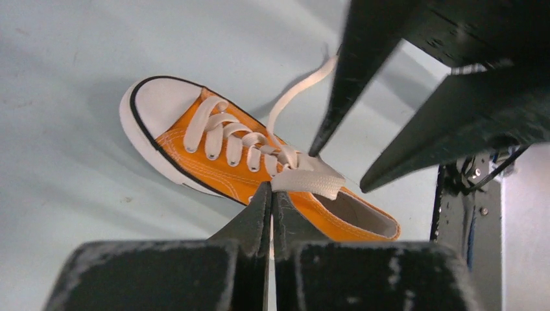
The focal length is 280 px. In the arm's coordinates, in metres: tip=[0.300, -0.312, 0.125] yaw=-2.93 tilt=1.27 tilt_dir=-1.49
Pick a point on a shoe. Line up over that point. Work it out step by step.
Shoe: at (197, 137)
Where the gripper would land: (272, 189)
Offset right in the image ≈ -0.035 m
Offset up in the image ≈ 0.050 m
Image right, in the arm's axes = (cos(yaw), sin(yaw)) = (cos(-2.93), sin(-2.93)) = (-0.978, -0.210)
Image up, in the arm's axes = (-sin(yaw), cos(yaw)) = (0.210, -0.978)
Move = offset right × image right + offset up × image up = -0.035 × (-0.978, -0.210) + 0.050 × (0.210, -0.978) = (0.045, -0.042) m
New position = tip + move = (0.300, -0.312) + (0.045, -0.042) = (0.345, -0.354) m
Length of the move = √(0.045² + (-0.042)²) = 0.062 m
Already lined up (within 0.02 m)? 0.062 ≥ 0.02, so no
